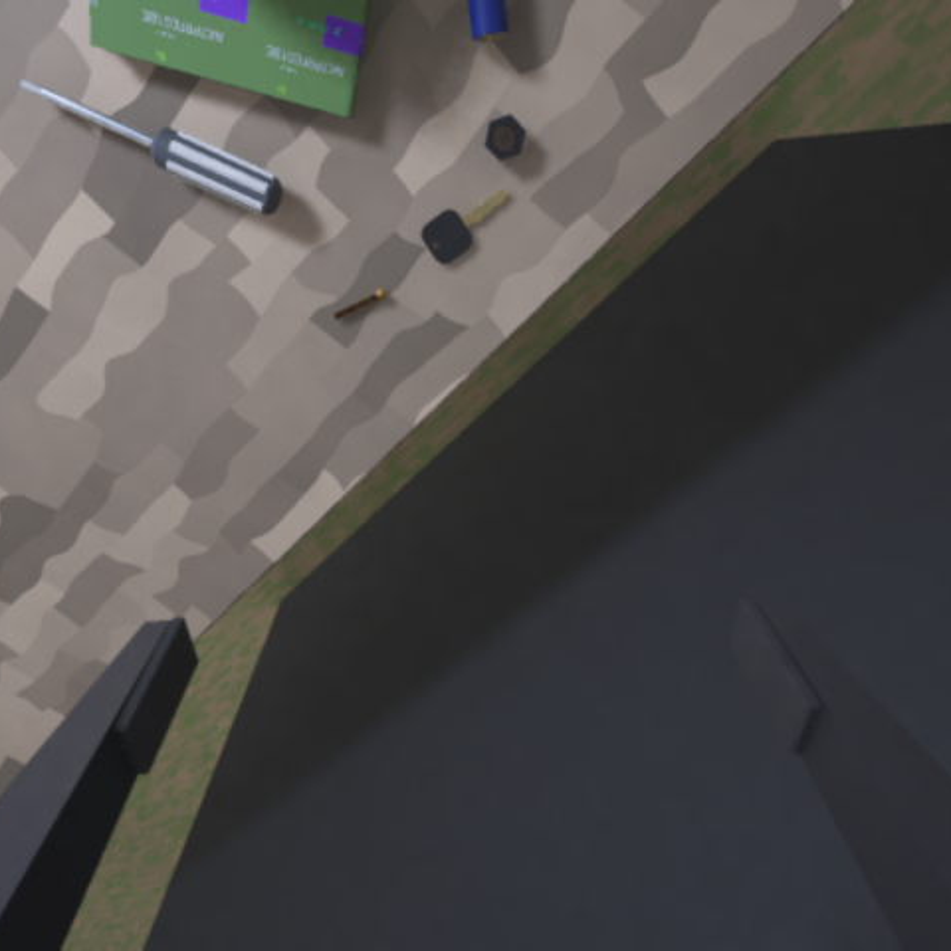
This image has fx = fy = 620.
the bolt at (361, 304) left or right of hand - Left
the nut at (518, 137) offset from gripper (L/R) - Right: 3.6 cm
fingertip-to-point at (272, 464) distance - 34.1 cm
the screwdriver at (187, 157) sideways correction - Left: 13.5 cm
